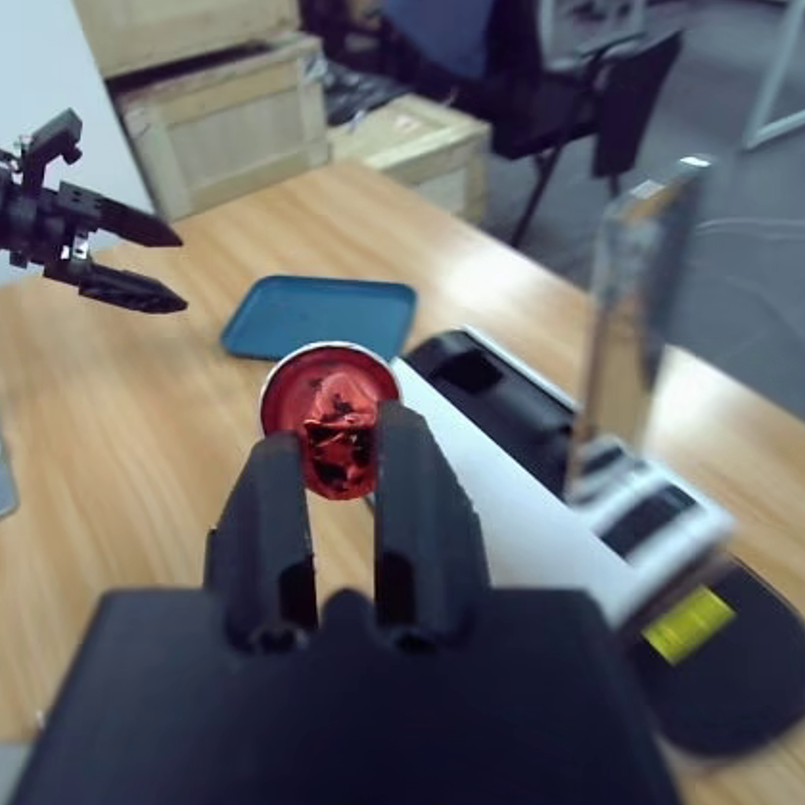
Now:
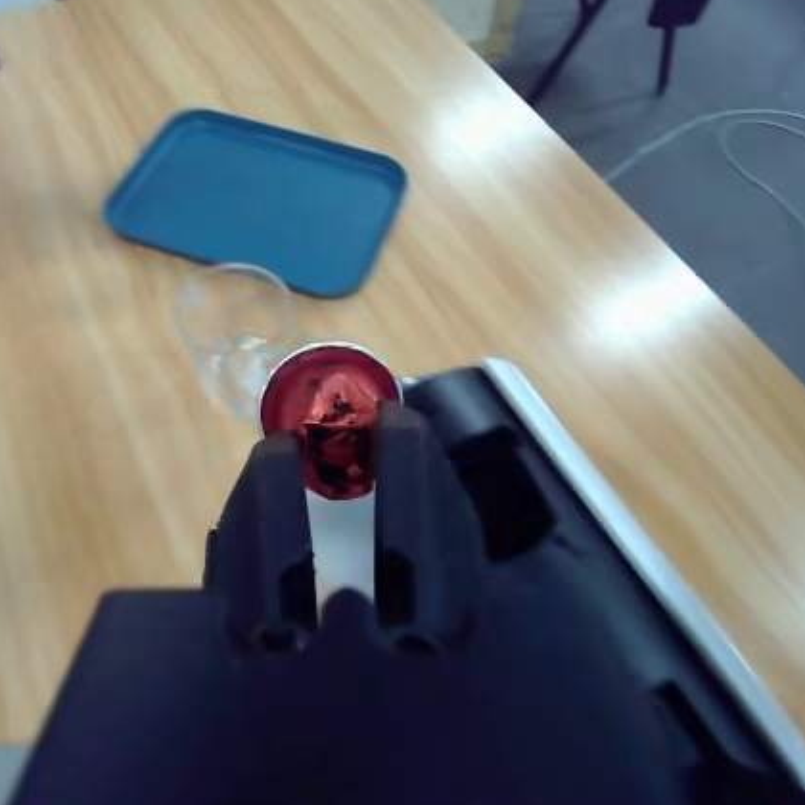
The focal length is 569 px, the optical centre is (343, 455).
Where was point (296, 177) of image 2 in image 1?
[342, 304]
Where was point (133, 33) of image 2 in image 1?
[220, 239]
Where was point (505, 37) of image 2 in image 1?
[478, 206]
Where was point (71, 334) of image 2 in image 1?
[208, 414]
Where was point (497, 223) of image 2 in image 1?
[485, 311]
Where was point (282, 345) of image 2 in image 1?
hidden
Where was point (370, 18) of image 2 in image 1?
[377, 206]
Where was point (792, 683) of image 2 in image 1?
[755, 561]
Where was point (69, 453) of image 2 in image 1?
[217, 482]
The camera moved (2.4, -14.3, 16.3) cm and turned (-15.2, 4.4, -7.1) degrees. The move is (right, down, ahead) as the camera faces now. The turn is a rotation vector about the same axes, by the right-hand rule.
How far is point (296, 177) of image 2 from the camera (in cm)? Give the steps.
Match in image 1: (342, 304)
Lens distortion: small
Without the rotation = (342, 304) rotated by (15.2, -4.4, 7.1) degrees = (326, 124)
Disparity in y = 124 - 177 = -53 px
Pixels from centre = 124 - 455 = -331 px
Depth = (focal length × move down - pixels from centre × move ahead) / disparity = (569 × (-14.3) - (-331) × 16.3) / (-53) = (-8136.7 - (-5395.3)) / (-53) = -2741.4 / (-53) = 51.7 cm
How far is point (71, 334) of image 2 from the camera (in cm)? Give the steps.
Match in image 1: (208, 414)
Lens distortion: small
Without the rotation = (208, 414) rotated by (15.2, -4.4, 7.1) degrees = (167, 232)
Disparity in y = 232 - 334 = -102 px
Pixels from centre = 232 - 455 = -223 px
Depth = (focal length × move down - pixels from centre × move ahead) / disparity = (569 × (-14.3) - (-223) × 16.3) / (-102) = (-8136.7 - (-3634.9)) / (-102) = -4501.8 / (-102) = 44.1 cm
